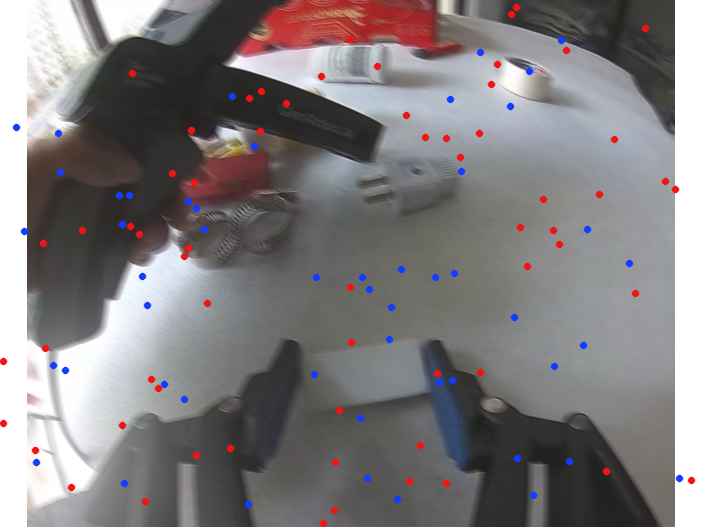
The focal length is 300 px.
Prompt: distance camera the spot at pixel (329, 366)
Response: 11 cm

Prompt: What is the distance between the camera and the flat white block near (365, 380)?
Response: 11 cm

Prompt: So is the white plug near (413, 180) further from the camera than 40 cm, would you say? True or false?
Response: False

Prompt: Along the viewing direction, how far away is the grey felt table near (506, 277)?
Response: 14 cm

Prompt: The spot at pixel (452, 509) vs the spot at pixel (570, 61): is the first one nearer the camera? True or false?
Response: True

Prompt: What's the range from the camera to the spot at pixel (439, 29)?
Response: 35 cm

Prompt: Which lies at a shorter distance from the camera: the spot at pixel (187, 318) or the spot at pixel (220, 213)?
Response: The spot at pixel (187, 318)

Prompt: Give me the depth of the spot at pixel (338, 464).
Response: 10 cm

